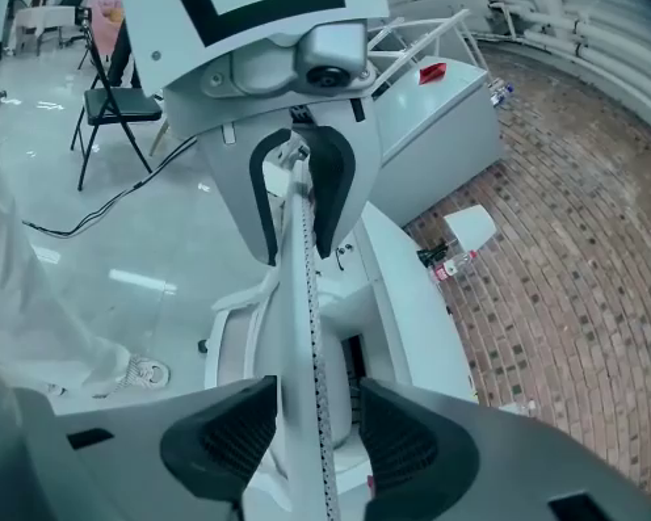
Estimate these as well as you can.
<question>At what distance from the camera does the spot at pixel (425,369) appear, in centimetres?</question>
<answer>43.2cm</answer>
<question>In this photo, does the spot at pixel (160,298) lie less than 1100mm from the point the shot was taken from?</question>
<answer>yep</answer>
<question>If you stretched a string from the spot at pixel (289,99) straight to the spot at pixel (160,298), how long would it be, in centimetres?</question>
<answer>94.6cm</answer>
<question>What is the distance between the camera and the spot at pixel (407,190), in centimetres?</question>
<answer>108.3cm</answer>
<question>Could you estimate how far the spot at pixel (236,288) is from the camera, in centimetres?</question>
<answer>97.3cm</answer>
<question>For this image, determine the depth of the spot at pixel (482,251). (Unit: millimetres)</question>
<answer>946mm</answer>
